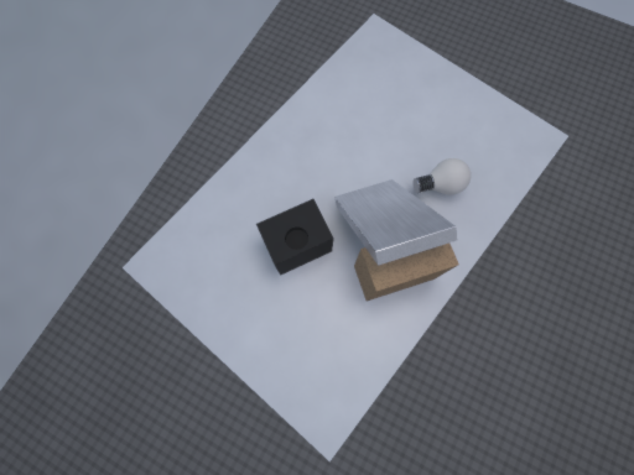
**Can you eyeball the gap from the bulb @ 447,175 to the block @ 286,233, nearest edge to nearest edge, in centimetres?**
16 cm.

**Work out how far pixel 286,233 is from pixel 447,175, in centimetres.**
26 cm.

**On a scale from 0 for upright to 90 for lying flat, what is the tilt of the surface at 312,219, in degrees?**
90 deg.

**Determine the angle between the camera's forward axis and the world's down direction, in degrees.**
16 deg.

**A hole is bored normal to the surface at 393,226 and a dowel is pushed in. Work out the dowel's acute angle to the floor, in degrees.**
43 deg.

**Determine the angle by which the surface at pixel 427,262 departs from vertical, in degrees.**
90 deg.

